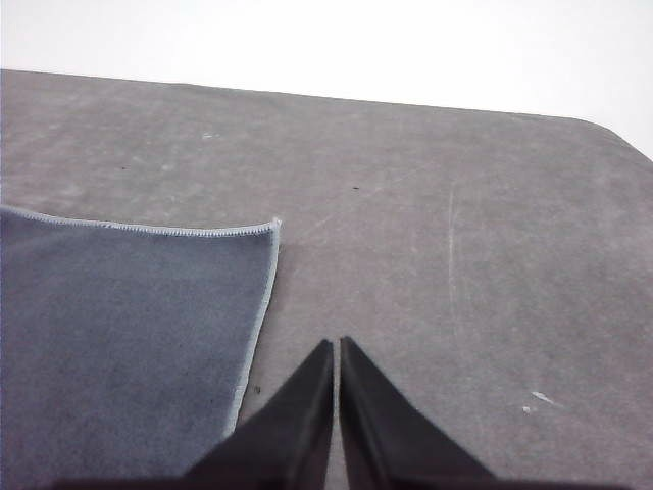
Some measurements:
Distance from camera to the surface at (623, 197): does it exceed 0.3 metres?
Yes.

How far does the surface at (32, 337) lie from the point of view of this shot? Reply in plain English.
Relative to the camera, the surface at (32, 337) sits at a depth of 0.261 metres.

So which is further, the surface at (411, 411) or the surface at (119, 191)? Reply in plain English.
Of the pair the surface at (411, 411) and the surface at (119, 191), the one farther out is the surface at (119, 191).

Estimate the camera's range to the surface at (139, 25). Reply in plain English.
The camera sees the surface at (139, 25) at a depth of 0.637 metres.

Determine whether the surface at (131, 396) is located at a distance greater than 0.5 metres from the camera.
No.

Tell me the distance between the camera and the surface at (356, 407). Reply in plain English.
In this image, the depth of the surface at (356, 407) is roughly 0.088 metres.

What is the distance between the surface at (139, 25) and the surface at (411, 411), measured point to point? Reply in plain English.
The real-world distance between the surface at (139, 25) and the surface at (411, 411) is approximately 0.703 metres.

